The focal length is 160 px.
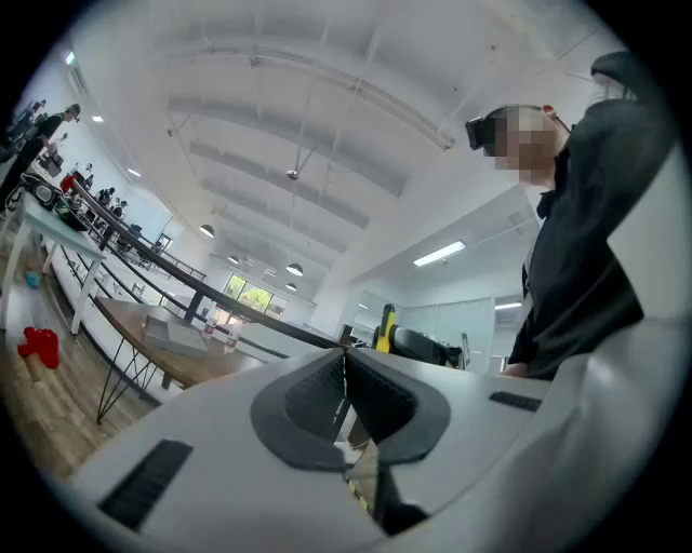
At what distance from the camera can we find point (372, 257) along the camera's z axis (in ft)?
8.997

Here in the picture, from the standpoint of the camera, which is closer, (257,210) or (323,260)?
(257,210)

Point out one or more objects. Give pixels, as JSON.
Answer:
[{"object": "box", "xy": [176, 336]}]

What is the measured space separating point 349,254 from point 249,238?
4.755 metres

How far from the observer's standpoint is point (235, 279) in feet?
22.340

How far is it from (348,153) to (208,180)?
202.62 inches

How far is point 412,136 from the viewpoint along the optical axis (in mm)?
1831

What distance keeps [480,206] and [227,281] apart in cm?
868.5

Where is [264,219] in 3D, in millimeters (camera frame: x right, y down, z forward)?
(-2799, -1802, 5179)

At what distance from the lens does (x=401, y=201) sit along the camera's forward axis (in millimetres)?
2523

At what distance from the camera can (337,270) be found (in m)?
5.095

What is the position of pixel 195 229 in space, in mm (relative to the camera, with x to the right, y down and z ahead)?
(-5865, -1650, 4936)

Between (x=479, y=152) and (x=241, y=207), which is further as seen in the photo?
(x=241, y=207)

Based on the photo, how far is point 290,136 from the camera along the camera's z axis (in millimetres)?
2293

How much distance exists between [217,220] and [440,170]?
804.9cm

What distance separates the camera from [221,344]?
0.854 m

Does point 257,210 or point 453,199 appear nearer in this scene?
point 453,199

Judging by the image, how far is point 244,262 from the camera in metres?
6.890
